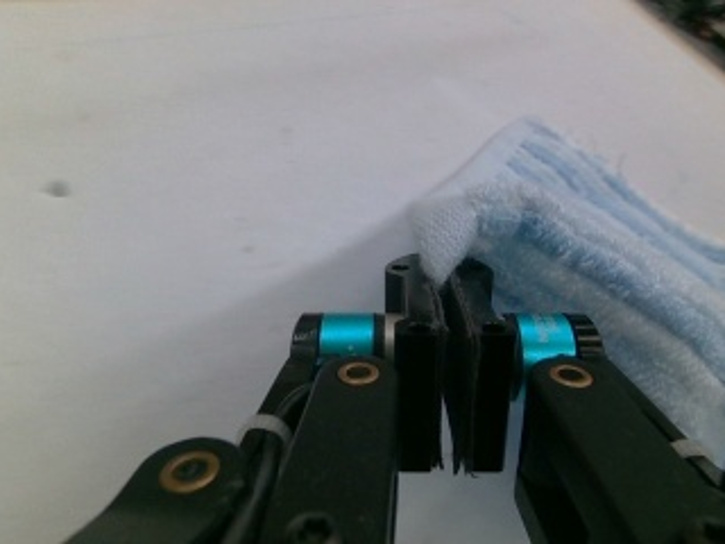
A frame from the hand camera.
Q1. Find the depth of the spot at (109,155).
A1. Approximately 167 millimetres

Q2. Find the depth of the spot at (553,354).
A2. Approximately 79 millimetres

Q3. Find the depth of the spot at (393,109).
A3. Approximately 234 millimetres

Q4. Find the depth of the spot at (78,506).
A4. Approximately 110 millimetres

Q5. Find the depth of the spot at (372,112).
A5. Approximately 227 millimetres

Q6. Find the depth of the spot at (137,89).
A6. Approximately 188 millimetres

